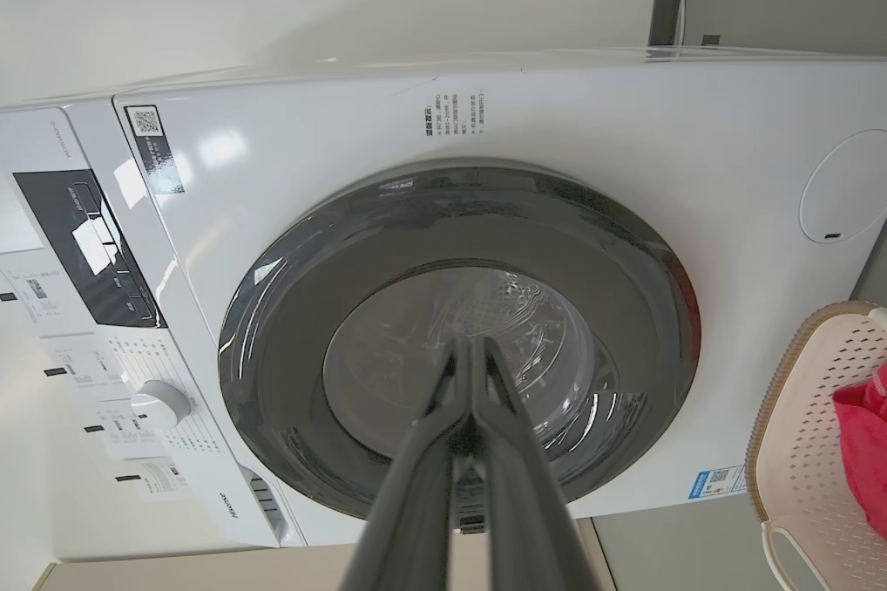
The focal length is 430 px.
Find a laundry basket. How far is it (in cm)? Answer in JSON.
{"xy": [852, 335], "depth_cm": 39.9}
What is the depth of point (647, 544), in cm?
118.0
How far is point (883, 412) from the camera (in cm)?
40.3
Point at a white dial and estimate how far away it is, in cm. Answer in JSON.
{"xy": [159, 402], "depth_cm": 47.8}
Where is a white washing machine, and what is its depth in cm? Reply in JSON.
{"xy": [604, 206], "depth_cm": 35.5}
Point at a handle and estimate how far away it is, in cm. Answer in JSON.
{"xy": [770, 528], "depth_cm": 47.6}
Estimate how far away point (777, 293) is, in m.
0.472
